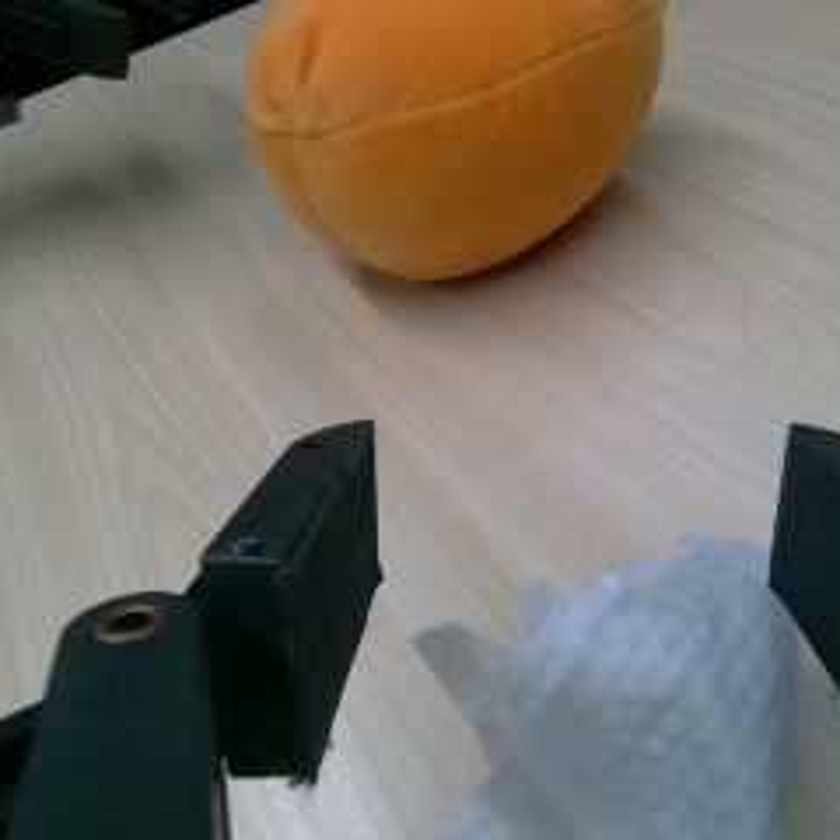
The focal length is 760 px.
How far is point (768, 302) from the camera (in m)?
0.24
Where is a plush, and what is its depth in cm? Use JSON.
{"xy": [449, 113], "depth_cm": 20.8}
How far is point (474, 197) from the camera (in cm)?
22.5
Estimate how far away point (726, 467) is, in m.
0.20
